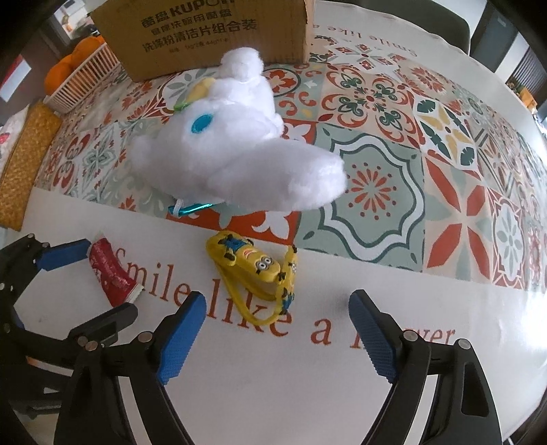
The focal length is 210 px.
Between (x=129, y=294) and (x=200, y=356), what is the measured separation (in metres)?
0.07

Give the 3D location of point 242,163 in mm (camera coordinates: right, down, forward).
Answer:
(-14, -29, 80)

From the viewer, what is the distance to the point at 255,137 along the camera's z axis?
81 millimetres

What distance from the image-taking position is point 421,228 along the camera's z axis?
0.413 feet

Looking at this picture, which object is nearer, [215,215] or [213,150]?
[213,150]

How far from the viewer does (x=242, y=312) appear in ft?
0.37

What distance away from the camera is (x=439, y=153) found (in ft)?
0.45

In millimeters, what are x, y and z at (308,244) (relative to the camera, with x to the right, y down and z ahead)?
(19, 5, 129)

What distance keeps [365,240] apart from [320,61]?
20.1 cm

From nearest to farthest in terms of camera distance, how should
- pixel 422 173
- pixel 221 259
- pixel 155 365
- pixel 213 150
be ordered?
1. pixel 155 365
2. pixel 213 150
3. pixel 221 259
4. pixel 422 173

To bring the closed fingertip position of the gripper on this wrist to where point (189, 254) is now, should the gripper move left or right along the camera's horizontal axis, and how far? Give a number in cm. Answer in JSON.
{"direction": "left", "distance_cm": 6.0}

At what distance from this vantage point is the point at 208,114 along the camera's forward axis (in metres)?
0.08

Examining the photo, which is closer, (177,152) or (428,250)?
(177,152)

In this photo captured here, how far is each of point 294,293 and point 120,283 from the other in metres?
0.12

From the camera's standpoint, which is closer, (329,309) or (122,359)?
(122,359)

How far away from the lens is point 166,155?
8.7cm

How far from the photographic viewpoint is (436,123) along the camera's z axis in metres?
0.15

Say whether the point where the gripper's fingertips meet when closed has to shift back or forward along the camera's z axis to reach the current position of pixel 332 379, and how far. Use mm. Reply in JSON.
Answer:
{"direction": "back", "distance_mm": 19}

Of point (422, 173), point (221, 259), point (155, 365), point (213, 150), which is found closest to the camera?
point (155, 365)

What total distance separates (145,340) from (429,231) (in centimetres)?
18.2

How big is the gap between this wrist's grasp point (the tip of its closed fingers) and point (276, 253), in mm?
26

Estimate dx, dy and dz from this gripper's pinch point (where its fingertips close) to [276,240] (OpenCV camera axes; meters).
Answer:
(-0.001, -0.034, 0.002)

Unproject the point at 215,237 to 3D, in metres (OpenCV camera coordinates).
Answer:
(-0.034, 0.001, 0.115)

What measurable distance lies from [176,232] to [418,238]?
172 millimetres

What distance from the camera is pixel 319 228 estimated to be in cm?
13.1

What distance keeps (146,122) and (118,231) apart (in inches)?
4.65

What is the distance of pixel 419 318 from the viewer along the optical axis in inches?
4.45
